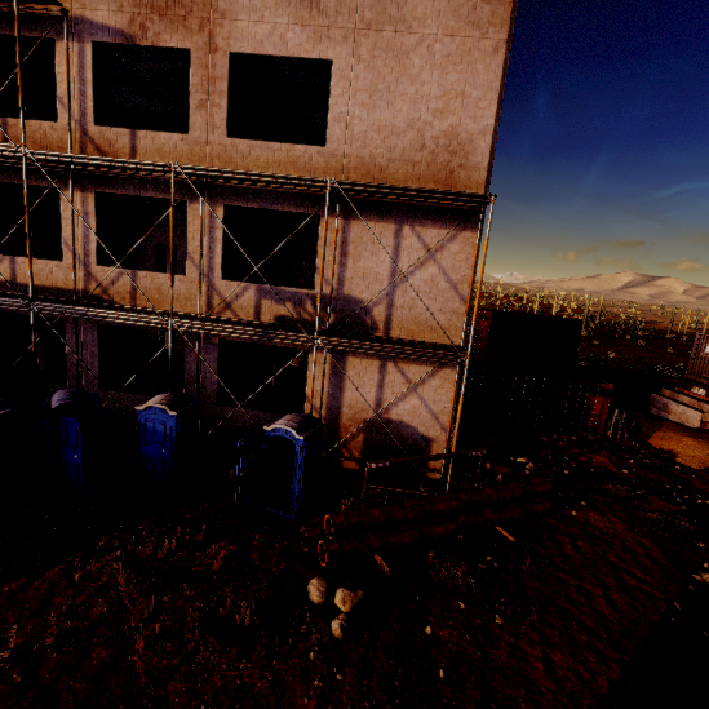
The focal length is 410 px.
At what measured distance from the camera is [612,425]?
18.5m

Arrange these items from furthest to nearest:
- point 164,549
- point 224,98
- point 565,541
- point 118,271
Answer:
point 118,271
point 224,98
point 565,541
point 164,549

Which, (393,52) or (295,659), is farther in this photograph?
(393,52)

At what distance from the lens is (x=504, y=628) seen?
7.38m

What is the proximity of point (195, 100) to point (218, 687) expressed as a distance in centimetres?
1375

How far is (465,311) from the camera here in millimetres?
11846

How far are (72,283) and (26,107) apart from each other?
7479mm

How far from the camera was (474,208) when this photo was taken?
11.6 meters

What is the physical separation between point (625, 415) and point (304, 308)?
15.6 meters

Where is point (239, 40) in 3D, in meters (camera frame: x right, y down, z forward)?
(-3.13, -8.58, 11.72)

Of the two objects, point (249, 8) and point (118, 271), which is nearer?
point (249, 8)

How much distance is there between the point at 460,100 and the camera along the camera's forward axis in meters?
11.2

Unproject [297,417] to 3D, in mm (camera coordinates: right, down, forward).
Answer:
(-1414, 1596, 10412)

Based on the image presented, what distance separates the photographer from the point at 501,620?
7535 mm

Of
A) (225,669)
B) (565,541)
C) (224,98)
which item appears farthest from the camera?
(224,98)

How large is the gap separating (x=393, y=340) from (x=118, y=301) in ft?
28.7

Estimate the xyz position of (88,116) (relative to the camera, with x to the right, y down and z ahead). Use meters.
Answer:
(-7.72, -6.91, 12.60)

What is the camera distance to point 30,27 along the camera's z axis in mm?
12414

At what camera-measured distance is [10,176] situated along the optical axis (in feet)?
43.3

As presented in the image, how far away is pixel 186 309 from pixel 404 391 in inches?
286

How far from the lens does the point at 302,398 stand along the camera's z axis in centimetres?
1877

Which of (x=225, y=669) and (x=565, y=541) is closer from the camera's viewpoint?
(x=225, y=669)

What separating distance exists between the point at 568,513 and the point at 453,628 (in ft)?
20.2
